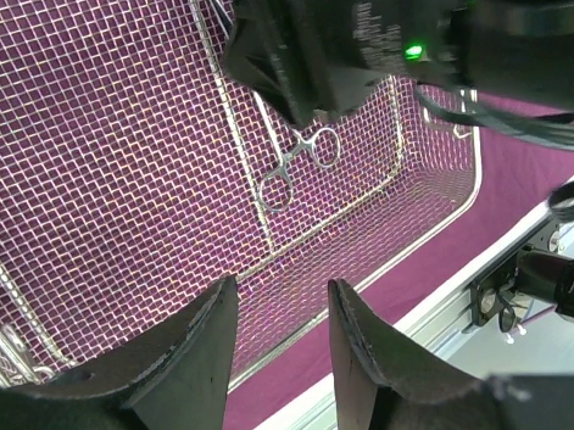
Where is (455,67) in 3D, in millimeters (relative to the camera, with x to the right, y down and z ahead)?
(59, -52, 168)

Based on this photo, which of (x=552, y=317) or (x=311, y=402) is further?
(x=552, y=317)

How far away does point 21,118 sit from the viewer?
0.241 metres

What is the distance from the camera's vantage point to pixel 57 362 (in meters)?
0.276

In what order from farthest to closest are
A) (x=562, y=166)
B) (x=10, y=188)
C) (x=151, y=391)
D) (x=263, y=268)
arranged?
1. (x=562, y=166)
2. (x=263, y=268)
3. (x=10, y=188)
4. (x=151, y=391)

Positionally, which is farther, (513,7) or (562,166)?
(562,166)

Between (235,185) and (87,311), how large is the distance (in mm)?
120

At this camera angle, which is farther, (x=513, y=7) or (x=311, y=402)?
(x=311, y=402)

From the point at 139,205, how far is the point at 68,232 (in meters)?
0.042

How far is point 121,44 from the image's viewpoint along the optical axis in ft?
0.860

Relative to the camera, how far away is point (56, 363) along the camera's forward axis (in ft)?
0.913

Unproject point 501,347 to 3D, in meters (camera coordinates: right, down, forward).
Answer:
(0.296, 0.184, 0.644)

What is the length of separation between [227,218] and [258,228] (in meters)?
0.028

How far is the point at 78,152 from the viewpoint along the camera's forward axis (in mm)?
261

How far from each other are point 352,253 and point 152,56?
196 mm

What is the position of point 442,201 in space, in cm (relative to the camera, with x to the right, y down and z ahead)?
(13.0, -1.1, 39.7)

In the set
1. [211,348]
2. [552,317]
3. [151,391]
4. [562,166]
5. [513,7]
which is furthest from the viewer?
[552,317]

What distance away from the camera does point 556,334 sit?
75.9 centimetres

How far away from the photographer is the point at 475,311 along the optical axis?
0.566 metres

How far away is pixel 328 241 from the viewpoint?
38.6 centimetres

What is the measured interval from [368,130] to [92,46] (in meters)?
0.214

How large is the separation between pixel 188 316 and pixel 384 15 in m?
0.131

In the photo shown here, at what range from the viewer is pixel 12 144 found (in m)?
0.241
